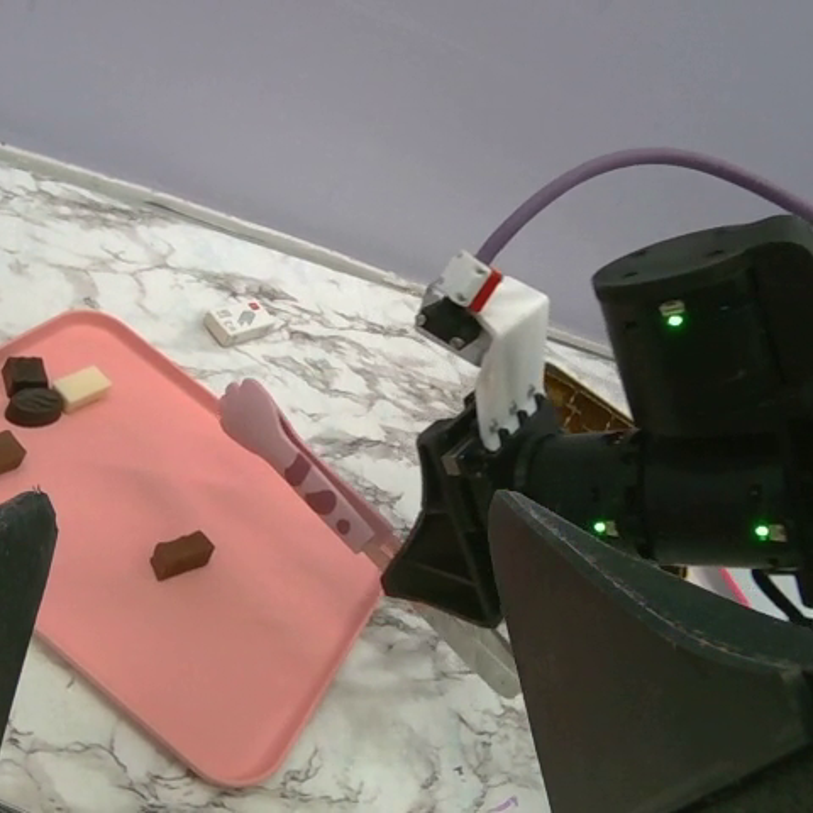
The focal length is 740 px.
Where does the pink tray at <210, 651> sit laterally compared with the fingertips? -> 4.7 cm left
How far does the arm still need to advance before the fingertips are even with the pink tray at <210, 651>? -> 9.0 cm
